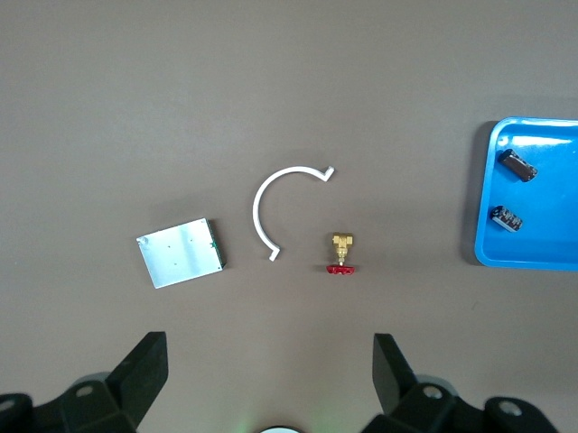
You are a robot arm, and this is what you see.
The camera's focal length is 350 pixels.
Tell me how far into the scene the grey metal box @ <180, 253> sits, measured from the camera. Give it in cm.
62.0
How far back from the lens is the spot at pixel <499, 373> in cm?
69.6
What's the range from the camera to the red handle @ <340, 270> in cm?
62.9
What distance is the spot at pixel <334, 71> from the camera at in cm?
60.6
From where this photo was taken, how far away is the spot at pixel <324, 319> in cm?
67.9
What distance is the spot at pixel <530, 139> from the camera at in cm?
62.0
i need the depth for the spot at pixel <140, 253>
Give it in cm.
65.9
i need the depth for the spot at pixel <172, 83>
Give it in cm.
61.0
